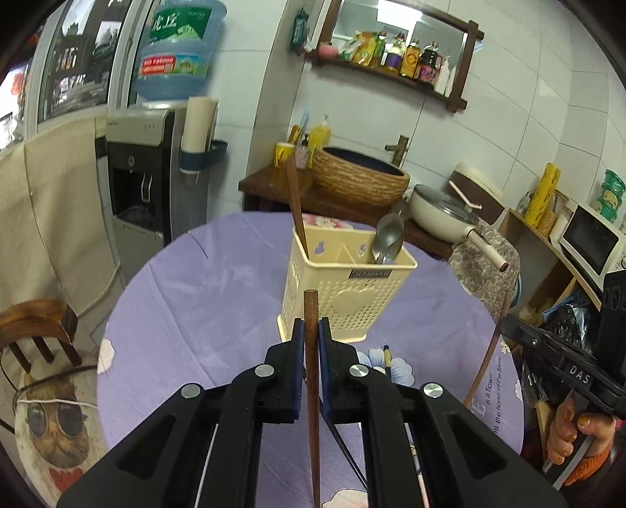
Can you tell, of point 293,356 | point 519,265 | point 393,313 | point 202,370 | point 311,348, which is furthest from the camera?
point 519,265

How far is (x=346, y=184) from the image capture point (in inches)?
29.56

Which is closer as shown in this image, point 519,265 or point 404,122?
point 519,265

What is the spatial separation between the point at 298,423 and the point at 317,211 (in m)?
0.65

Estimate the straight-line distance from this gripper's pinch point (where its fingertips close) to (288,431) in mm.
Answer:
180

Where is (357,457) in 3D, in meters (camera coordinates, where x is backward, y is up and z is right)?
(-0.206, -0.225, 0.052)

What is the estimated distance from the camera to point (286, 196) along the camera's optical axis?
2.526ft

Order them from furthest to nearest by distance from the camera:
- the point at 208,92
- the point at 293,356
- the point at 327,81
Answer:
1. the point at 327,81
2. the point at 208,92
3. the point at 293,356

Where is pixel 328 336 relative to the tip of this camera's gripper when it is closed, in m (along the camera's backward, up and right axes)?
(0.026, 0.002, 0.007)

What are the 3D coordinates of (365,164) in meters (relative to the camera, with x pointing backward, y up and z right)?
(-0.993, 0.441, 0.237)

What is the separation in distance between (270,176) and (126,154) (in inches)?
21.59

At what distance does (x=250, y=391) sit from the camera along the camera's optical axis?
6.8cm

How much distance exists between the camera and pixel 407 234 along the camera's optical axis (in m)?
0.74

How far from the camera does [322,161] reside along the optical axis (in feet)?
2.52

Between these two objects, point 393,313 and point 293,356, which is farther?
point 393,313

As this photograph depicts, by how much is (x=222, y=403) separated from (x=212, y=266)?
358 millimetres

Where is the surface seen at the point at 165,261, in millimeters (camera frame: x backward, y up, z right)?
(-371, 3, -263)

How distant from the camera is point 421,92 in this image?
823 mm

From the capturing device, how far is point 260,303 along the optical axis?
36.2 cm

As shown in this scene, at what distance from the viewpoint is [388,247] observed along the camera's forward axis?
0.947 feet

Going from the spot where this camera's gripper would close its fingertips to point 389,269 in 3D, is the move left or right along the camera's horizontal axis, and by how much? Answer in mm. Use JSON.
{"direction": "right", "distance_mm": 85}

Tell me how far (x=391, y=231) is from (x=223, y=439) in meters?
0.28

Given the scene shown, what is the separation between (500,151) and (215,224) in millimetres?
1334

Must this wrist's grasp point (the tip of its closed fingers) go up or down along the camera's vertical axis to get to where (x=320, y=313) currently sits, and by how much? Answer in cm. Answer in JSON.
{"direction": "down", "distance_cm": 2.4}

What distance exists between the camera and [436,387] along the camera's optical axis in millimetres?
64

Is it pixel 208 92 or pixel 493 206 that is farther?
pixel 493 206

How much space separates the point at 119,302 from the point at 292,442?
31.5 cm
